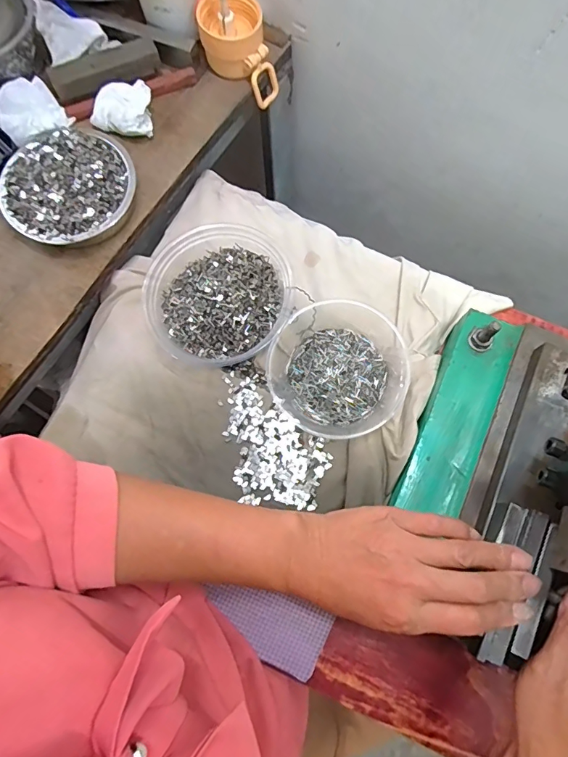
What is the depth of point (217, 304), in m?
0.388
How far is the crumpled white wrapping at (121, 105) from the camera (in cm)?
44.2
